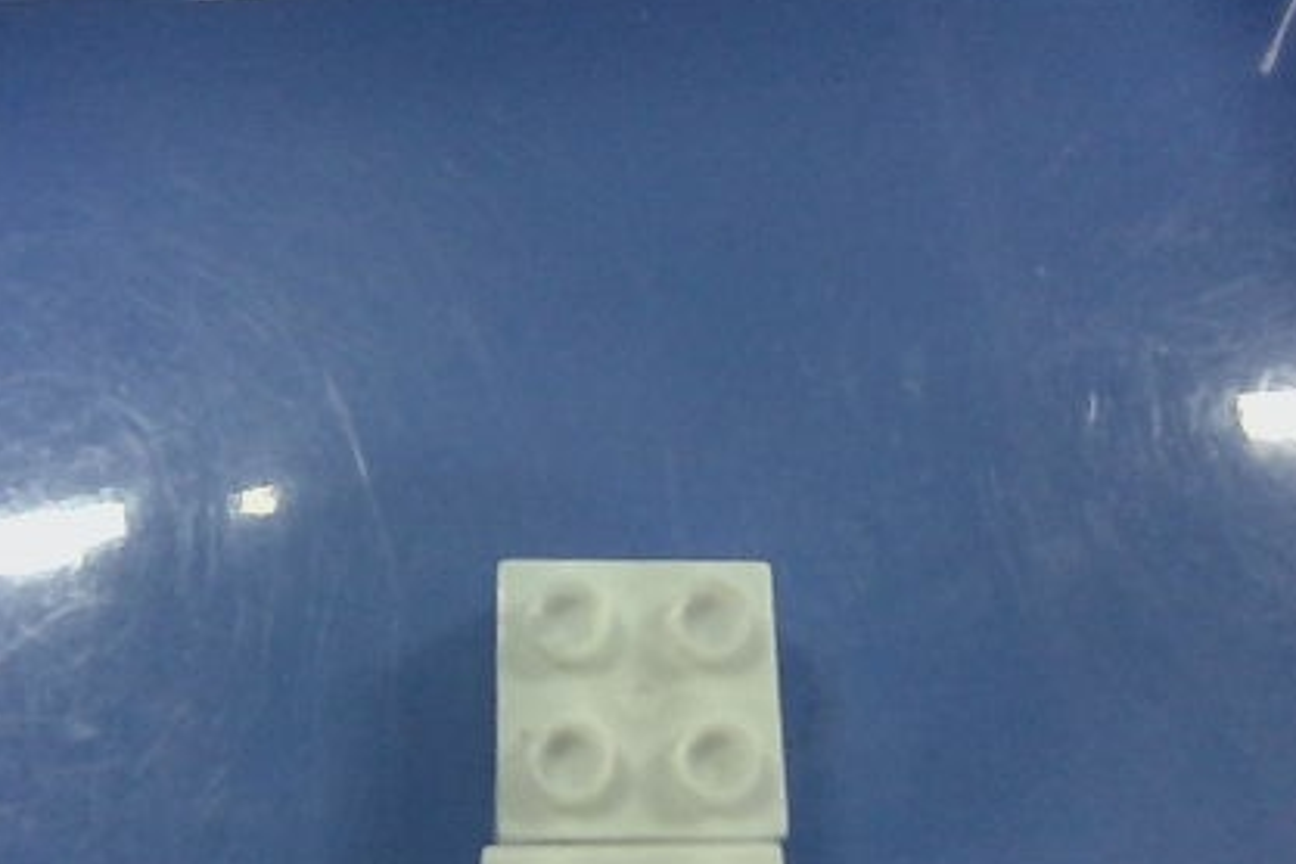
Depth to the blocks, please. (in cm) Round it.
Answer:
around 16cm
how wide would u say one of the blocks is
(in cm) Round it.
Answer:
around 3cm
